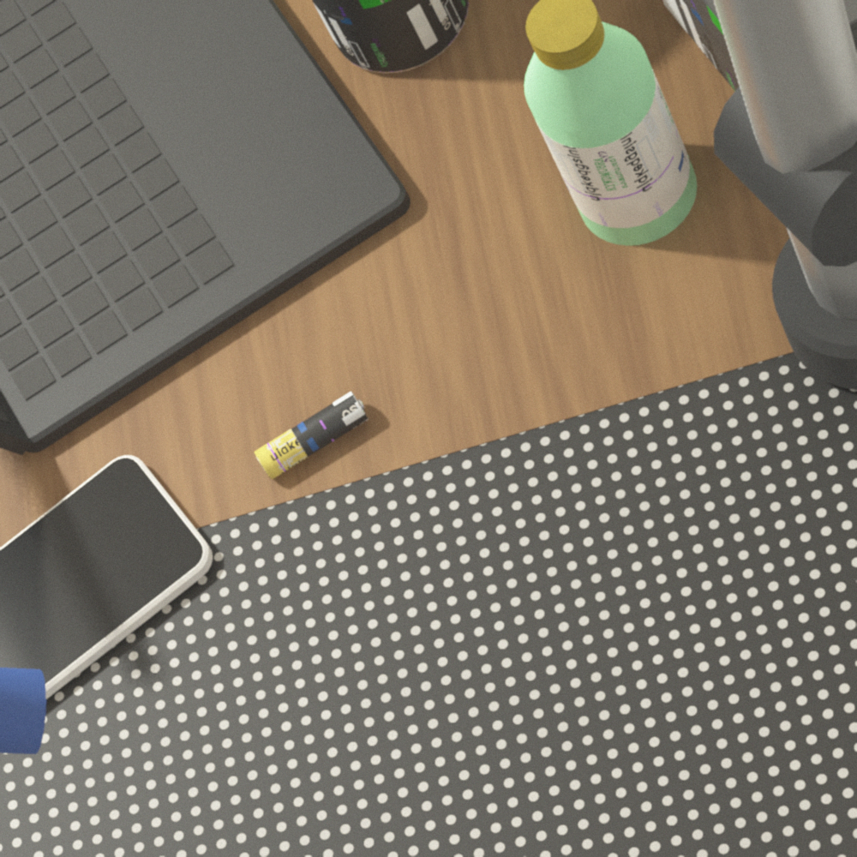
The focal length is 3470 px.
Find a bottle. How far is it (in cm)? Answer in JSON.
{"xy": [607, 124], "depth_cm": 143.1}
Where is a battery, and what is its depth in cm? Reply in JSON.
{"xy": [311, 435], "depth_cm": 149.7}
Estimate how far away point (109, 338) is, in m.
1.552
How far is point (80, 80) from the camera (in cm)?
162.7
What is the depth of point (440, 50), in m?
1.583
